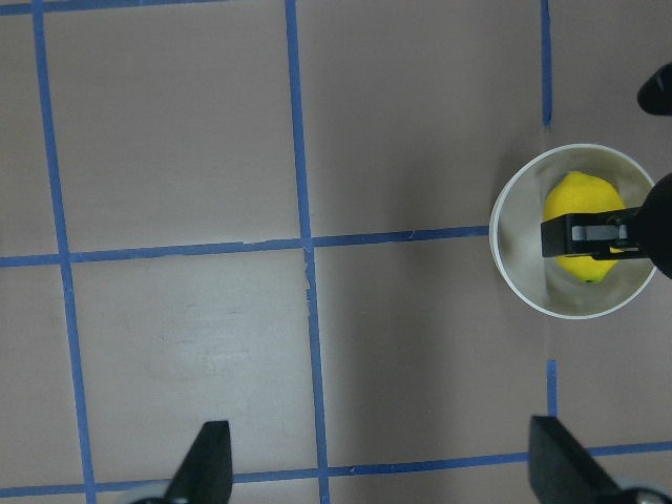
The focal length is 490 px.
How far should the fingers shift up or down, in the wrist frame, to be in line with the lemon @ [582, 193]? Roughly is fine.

Roughly 0.08 meters up.

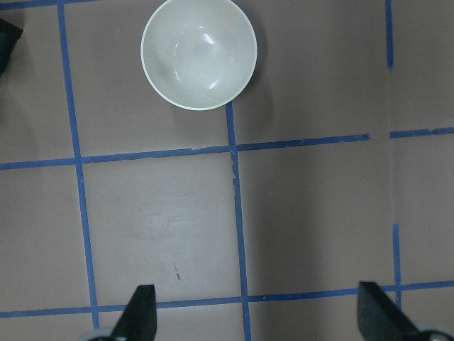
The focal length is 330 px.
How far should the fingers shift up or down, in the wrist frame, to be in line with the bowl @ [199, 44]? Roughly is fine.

Roughly 0.21 meters up.

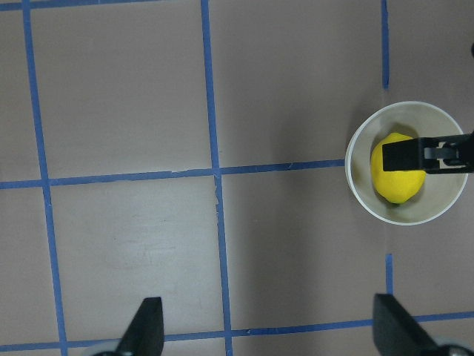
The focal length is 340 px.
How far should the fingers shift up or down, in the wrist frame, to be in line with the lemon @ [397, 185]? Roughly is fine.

Roughly 0.02 meters up.

